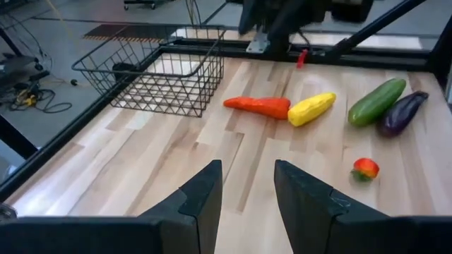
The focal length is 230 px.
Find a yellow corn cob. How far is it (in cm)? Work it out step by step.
Position in the image: (311, 106)
Edge pixels: (308, 99), (316, 117)
Apparent span = sqrt((316 - 308)**2 + (117 - 99)**2) = 20 px
Real span ~ 3.8 cm
Depth = focal length * real span / apparent span = 230 * 3.8 / 20 = 43.7 cm
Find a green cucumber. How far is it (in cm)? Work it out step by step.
Position in the image: (368, 109)
Edge pixels: (368, 93), (386, 110)
Apparent span = sqrt((386 - 368)**2 + (110 - 93)**2) = 25 px
Real span ~ 4.4 cm
Depth = focal length * real span / apparent span = 230 * 4.4 / 25 = 40.5 cm
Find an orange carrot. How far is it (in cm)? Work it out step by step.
Position in the image: (272, 106)
Edge pixels: (225, 100), (288, 109)
Apparent span = sqrt((288 - 225)**2 + (109 - 100)**2) = 64 px
Real span ~ 13.7 cm
Depth = focal length * real span / apparent span = 230 * 13.7 / 64 = 49.2 cm
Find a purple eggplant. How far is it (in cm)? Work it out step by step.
Position in the image: (393, 123)
Edge pixels: (393, 105), (411, 119)
Apparent span = sqrt((411 - 393)**2 + (119 - 105)**2) = 23 px
Real span ~ 3.7 cm
Depth = focal length * real span / apparent span = 230 * 3.7 / 23 = 37.0 cm
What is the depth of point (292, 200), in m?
0.083
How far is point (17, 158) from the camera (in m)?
1.540
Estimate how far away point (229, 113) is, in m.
0.492
